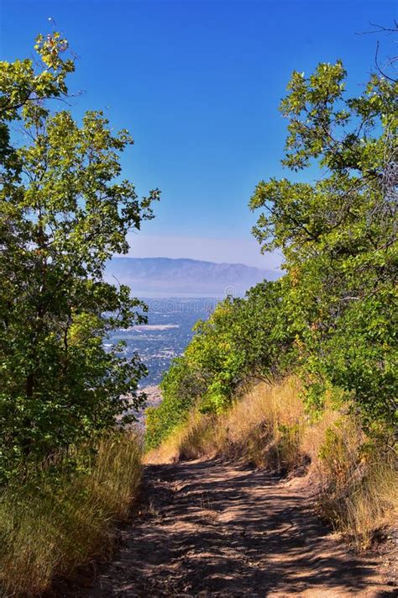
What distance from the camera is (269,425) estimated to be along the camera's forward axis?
10016mm

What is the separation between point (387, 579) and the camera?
385cm

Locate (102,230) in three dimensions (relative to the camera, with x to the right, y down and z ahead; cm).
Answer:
(-138, -97, 618)

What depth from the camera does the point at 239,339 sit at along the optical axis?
1221 centimetres

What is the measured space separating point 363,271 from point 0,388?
14.9ft

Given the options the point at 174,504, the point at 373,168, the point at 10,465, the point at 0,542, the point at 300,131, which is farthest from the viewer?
the point at 300,131

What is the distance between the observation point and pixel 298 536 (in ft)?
17.5

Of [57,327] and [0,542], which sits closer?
[0,542]

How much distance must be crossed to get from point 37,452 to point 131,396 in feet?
6.84

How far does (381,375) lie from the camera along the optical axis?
16.5ft

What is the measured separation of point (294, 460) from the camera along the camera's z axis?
26.6ft

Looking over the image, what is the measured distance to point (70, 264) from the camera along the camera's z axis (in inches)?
229

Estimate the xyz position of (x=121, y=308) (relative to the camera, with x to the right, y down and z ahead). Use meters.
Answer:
(-1.20, 0.14, 6.67)

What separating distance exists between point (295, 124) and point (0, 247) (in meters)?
6.70

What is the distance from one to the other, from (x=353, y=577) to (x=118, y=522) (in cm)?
318

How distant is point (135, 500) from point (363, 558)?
3708 millimetres

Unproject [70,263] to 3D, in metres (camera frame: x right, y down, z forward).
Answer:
(-1.72, -0.47, 5.82)

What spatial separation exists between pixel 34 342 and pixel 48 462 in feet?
5.01

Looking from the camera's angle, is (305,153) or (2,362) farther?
(305,153)

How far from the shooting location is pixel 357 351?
5203 millimetres

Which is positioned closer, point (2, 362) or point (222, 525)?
point (2, 362)

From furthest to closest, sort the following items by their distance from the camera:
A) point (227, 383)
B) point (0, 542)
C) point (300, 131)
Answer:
point (227, 383) → point (300, 131) → point (0, 542)

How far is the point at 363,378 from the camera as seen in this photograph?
5055 millimetres
